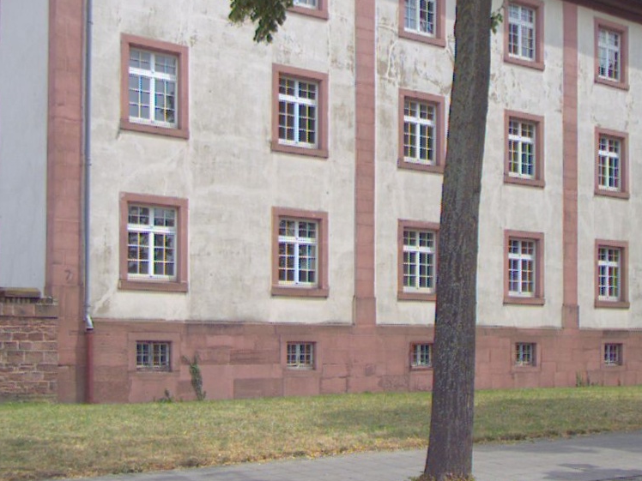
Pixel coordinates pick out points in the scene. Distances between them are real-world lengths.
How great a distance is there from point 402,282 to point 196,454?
13.6m

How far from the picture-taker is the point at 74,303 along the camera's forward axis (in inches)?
686

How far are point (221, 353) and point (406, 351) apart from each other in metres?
5.40

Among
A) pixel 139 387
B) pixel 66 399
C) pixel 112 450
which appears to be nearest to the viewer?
pixel 112 450

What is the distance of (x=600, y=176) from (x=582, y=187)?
1206 millimetres

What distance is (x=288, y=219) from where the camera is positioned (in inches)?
987

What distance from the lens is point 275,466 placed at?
873cm

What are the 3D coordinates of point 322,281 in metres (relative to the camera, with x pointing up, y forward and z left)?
(-0.98, 20.88, -0.01)

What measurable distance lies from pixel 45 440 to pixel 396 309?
13.2 m

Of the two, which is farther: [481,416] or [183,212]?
[183,212]

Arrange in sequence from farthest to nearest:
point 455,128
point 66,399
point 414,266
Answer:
point 414,266
point 66,399
point 455,128

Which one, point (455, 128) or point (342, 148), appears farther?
point (342, 148)

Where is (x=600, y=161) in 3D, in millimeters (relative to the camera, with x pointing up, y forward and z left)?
(2329, 27068, -8700)

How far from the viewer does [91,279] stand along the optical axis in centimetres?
1773

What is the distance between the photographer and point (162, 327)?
18.4 m

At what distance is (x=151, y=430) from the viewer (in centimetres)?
1072

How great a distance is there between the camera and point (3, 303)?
1644 centimetres

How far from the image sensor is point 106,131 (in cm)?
1823

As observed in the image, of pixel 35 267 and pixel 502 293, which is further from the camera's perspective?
pixel 502 293

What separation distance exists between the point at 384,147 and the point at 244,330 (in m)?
6.16

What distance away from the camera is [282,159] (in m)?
20.6

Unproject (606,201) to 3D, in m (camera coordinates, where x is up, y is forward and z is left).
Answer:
(1.11, 26.83, -8.83)

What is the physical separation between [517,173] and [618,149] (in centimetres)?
463
